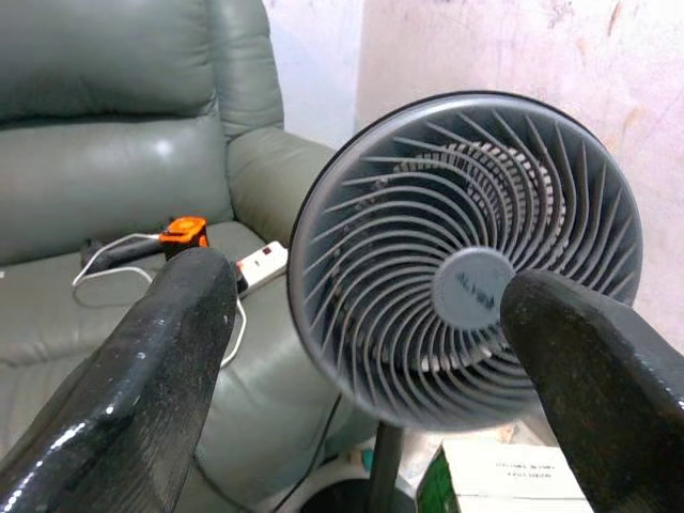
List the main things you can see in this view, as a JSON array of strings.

["fan", "sofa", "power strip", "orange and black object", "white cable", "box", "wall", "black gripper fingers"]

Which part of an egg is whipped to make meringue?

The egg white.

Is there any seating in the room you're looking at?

Yes, a sofa.

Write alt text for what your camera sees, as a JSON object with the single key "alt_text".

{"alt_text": "A round grey fan in front of a green-grey sofa and a stained pale wall, seen between two black gripper fingers."}

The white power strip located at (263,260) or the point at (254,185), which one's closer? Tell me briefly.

The white power strip located at (263,260) is closest.

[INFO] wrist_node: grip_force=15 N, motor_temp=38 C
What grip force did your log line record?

The log recorded a grip force of 15 N.

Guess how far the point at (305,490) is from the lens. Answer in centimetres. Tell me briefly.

It's roughly 86.0 centimeters from the lens.

